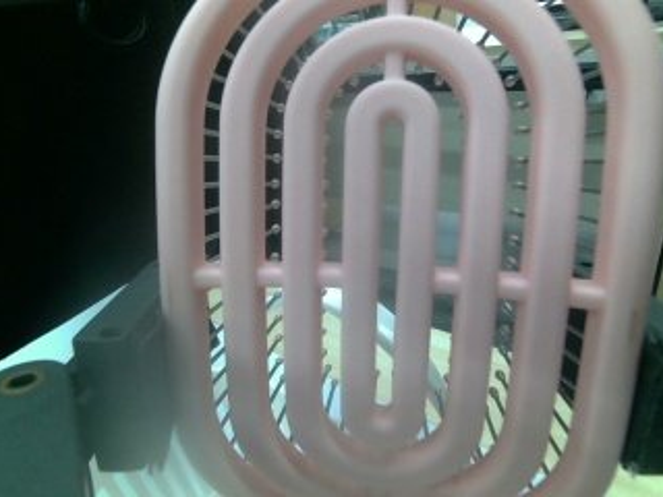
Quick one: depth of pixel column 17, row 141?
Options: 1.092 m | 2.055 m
1.092 m

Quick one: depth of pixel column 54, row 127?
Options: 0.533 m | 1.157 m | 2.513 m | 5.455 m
1.157 m

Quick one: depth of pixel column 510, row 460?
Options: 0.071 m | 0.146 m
0.071 m

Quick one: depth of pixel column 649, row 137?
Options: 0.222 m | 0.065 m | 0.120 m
0.065 m

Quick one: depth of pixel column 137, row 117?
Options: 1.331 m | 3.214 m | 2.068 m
1.331 m

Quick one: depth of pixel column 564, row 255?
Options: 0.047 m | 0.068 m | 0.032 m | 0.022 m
0.068 m

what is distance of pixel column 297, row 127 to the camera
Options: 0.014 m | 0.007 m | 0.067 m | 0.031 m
0.067 m

